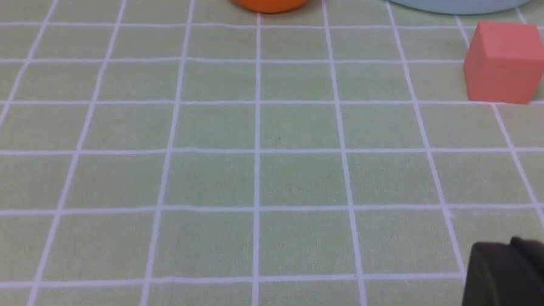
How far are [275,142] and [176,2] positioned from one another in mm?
157

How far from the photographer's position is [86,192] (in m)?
0.286

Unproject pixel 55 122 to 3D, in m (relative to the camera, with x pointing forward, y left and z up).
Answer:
(0.321, 0.123, 0.018)

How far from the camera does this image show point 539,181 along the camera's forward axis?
0.293m

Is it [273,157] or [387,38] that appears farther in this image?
[387,38]

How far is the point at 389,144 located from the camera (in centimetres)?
31.1

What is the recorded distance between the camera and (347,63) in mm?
359

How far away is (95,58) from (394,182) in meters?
0.206

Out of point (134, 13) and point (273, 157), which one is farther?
point (134, 13)

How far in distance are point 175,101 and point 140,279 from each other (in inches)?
4.68

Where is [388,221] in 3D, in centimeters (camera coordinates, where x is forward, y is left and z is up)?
(27.5, -5.9, -3.5)

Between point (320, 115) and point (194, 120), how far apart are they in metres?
0.075

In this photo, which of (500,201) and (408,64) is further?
(408,64)

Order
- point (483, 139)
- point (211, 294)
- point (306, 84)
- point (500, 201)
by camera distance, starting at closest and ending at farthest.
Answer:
point (211, 294)
point (500, 201)
point (483, 139)
point (306, 84)

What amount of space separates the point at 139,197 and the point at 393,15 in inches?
8.98

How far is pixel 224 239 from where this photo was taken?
0.878 feet

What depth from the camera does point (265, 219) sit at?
0.904 ft

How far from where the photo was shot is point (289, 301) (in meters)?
0.246

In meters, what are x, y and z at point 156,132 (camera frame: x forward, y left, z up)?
(0.315, 0.066, 0.012)

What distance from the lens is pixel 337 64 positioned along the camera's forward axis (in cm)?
35.8

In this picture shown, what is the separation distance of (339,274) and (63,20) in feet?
0.868

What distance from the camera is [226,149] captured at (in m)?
0.308

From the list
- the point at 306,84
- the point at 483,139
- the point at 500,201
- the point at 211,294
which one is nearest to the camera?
the point at 211,294
